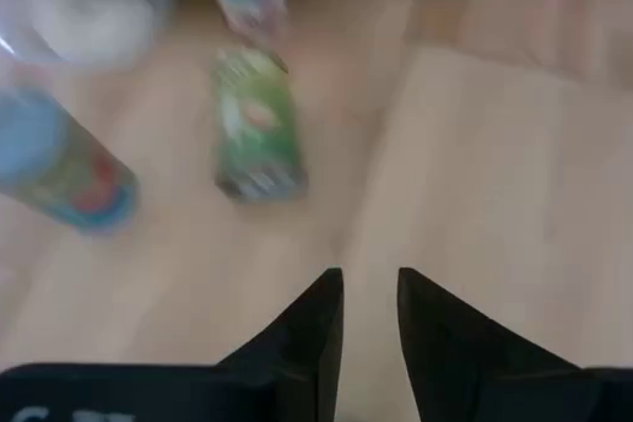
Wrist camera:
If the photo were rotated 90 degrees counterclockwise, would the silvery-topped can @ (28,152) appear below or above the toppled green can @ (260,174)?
below
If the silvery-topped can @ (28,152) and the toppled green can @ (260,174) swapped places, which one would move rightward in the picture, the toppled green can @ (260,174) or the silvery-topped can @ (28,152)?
the silvery-topped can
